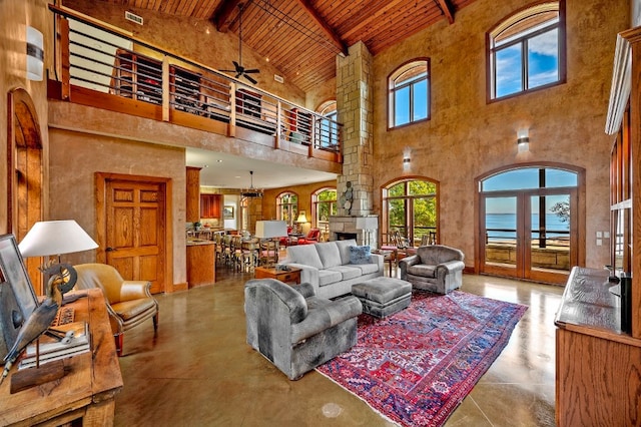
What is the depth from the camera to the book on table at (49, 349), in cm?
129.8
